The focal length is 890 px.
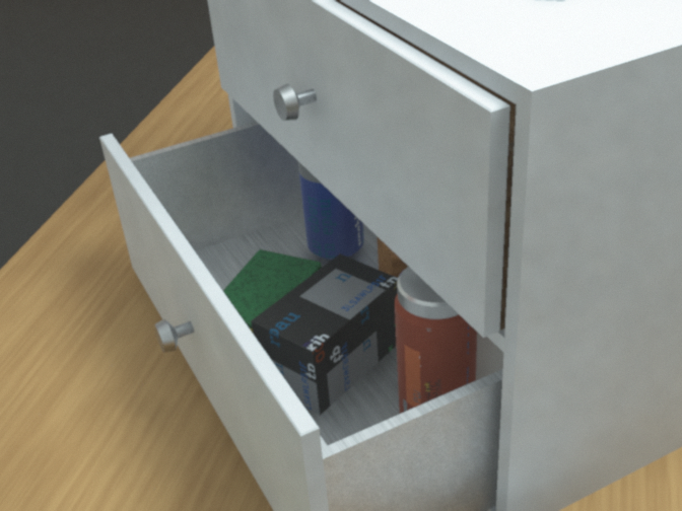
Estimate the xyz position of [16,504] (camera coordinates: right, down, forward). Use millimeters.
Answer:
(-255, 196, 699)

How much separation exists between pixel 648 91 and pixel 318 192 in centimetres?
42.9

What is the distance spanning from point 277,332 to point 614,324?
0.27m

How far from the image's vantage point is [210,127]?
121.6 cm

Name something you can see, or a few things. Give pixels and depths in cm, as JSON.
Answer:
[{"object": "box", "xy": [330, 330], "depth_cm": 71.3}]

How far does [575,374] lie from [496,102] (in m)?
0.21

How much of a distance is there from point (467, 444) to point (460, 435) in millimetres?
13

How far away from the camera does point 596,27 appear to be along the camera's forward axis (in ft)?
1.64

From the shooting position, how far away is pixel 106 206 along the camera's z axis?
1063mm

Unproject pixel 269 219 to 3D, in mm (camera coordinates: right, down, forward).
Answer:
(-78, -39, 970)

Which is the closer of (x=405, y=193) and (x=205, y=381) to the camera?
(x=405, y=193)

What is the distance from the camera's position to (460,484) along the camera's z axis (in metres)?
0.62

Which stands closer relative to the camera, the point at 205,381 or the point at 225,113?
the point at 205,381

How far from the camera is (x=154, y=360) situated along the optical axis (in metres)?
0.83

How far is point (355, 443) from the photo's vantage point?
1.780 ft

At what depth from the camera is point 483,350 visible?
71.9 centimetres

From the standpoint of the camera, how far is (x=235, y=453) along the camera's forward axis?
0.73m
